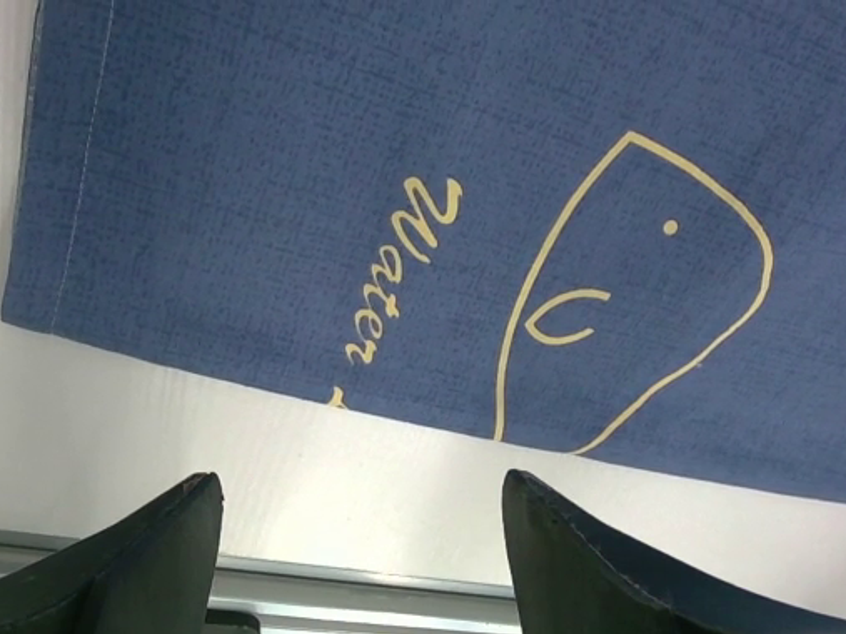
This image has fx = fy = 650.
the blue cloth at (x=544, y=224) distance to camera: 27.7 cm.
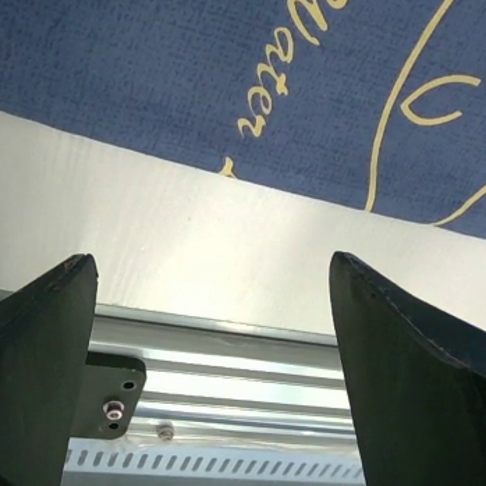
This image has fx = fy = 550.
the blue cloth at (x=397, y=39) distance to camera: 25.3 cm.
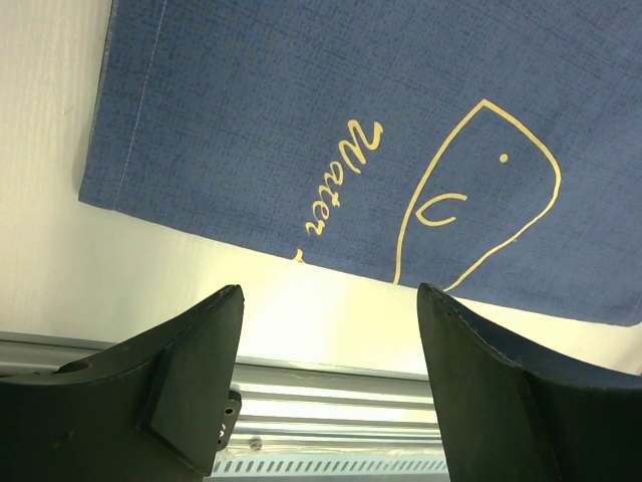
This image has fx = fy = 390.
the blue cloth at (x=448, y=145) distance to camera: 27.2 cm.
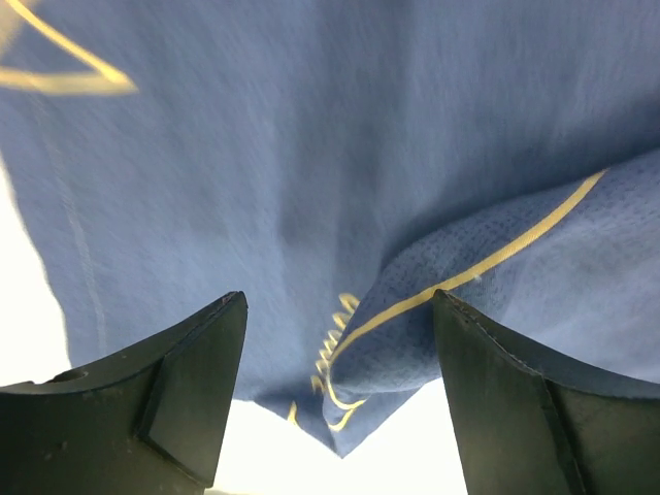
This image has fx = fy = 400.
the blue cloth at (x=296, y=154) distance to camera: 14.3 cm.
